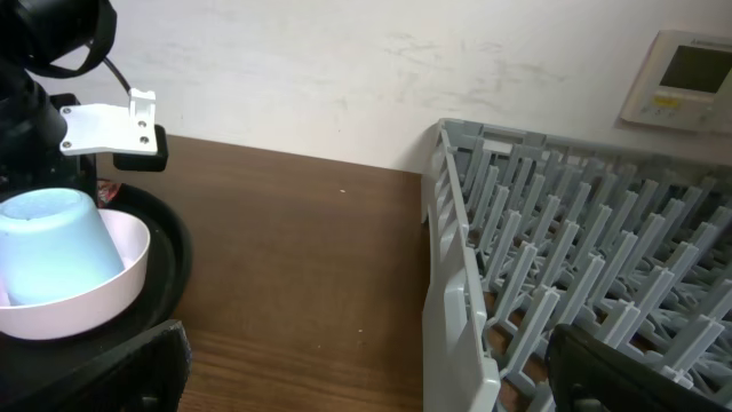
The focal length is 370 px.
> What depth would a depth sensor at the camera report for the cup at (x=60, y=256) in mm?
Measured from the camera, the cup at (x=60, y=256) is 259 millimetres away.
> would 190 millimetres of forward travel leave the gripper short of the white bowl at (x=57, y=319)
no
> Identify whether the cup at (x=60, y=256) is left or right of the gripper in the image.
Compared with the jaws, the cup at (x=60, y=256) is off to the left.
> Compute the lateral displacement of the white bowl at (x=57, y=319) from the center of the fingertips. Give it in mm.
The sideways correction needed to align the end effector with the white bowl at (x=57, y=319) is 219 millimetres to the left.
